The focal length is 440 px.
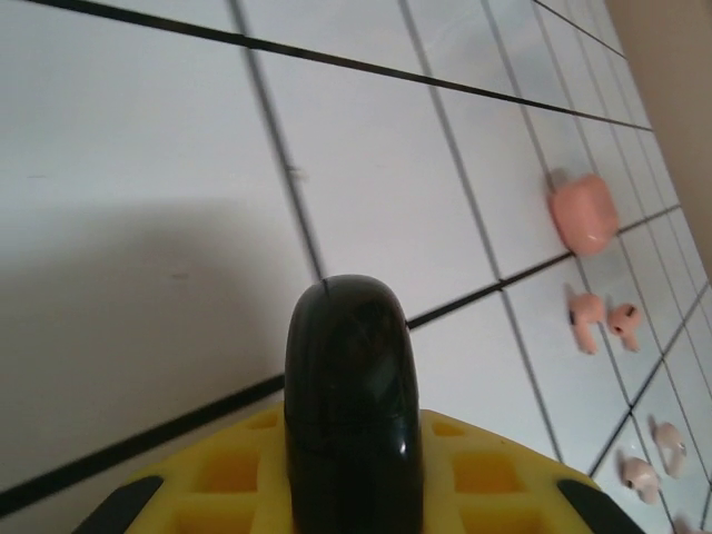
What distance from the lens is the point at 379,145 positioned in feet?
0.55

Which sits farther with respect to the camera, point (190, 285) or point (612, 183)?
point (612, 183)

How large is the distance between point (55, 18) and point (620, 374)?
1.018 feet

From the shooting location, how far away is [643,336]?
0.32 meters

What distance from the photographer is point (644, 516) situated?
0.774ft

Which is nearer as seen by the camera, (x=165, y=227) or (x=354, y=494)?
(x=354, y=494)

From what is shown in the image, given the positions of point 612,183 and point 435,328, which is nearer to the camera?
point 435,328

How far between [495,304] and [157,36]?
0.515 ft

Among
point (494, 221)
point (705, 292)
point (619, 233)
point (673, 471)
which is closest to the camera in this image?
point (494, 221)

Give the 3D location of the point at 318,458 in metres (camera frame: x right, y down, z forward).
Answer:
(-0.005, 0.027, 0.063)

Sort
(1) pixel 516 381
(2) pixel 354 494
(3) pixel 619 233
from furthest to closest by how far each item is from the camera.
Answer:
(3) pixel 619 233
(1) pixel 516 381
(2) pixel 354 494

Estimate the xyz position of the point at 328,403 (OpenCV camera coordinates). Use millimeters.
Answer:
(-4, 20, 64)

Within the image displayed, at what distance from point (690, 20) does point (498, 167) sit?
560 millimetres

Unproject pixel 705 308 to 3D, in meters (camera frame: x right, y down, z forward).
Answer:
(0.390, 0.043, 0.482)

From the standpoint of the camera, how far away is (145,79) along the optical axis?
11.0 centimetres

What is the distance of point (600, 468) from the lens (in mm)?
216

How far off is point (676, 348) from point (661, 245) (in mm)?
109

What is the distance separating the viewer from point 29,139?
0.09 metres

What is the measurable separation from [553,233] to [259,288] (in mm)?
199

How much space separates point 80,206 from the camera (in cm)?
9.2

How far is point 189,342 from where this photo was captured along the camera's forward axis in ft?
0.33

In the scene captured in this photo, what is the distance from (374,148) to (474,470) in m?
0.12

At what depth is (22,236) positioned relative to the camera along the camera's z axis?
84 millimetres
